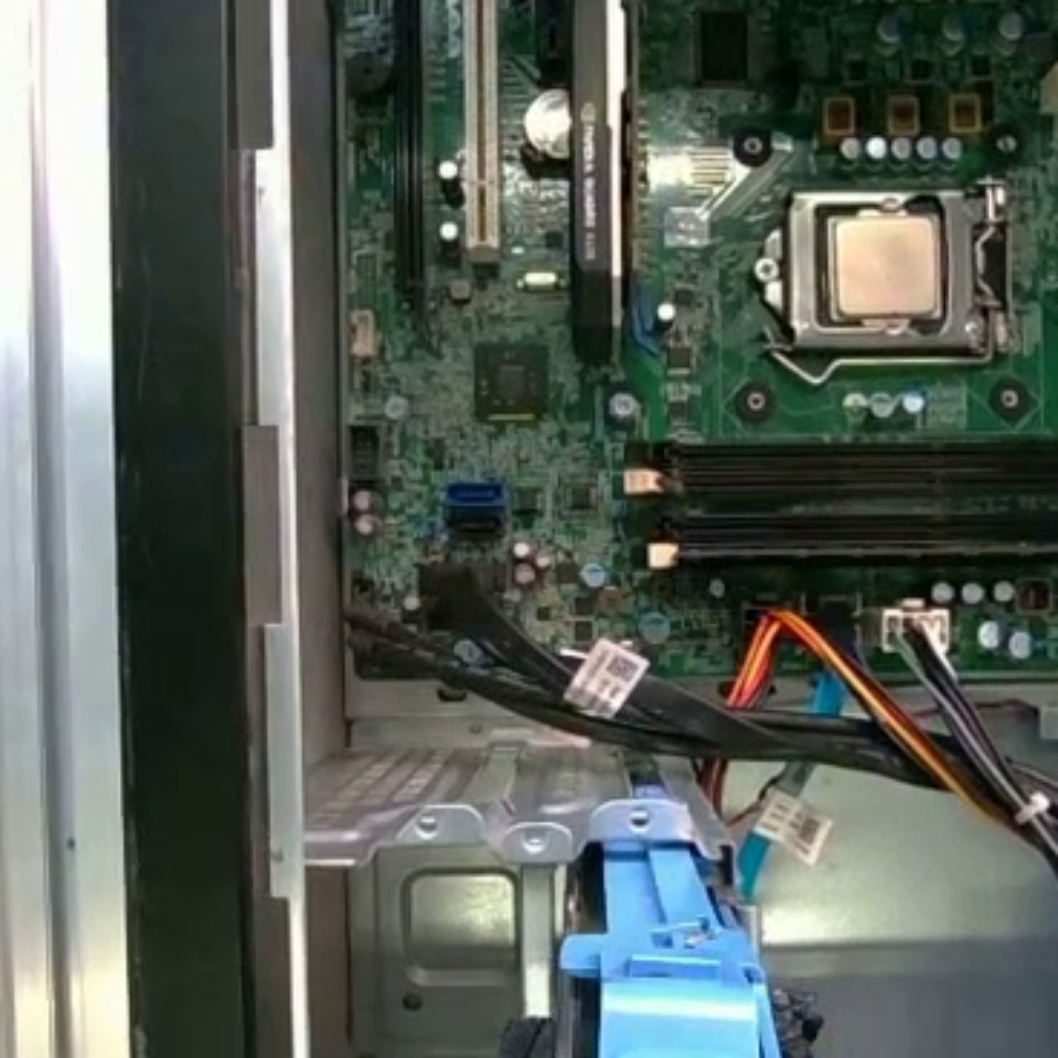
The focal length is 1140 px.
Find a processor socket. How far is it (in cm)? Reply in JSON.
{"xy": [878, 277], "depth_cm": 32.7}
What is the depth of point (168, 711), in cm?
17.5
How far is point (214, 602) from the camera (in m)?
0.175
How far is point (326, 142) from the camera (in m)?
0.320
